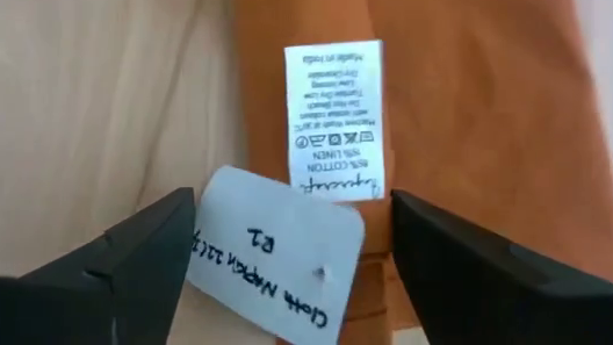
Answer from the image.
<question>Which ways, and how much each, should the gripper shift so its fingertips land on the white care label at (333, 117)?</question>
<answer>1.0 centimetres to the right; 2.4 centimetres up; 0.2 centimetres forward</answer>
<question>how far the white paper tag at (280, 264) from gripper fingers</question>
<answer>2.1 centimetres</answer>
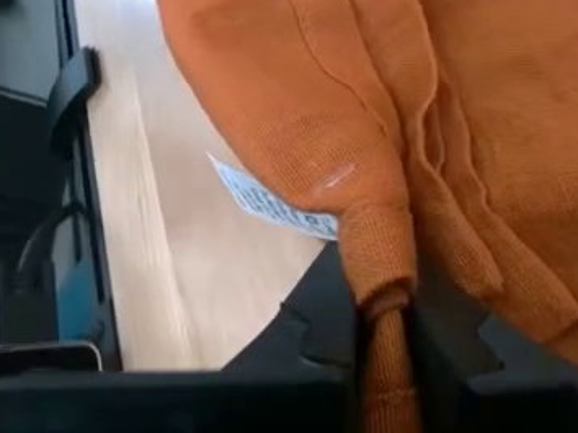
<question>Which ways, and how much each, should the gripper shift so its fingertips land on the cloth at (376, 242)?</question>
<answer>0.2 centimetres to the left; 1.3 centimetres up; 1.7 centimetres back</answer>
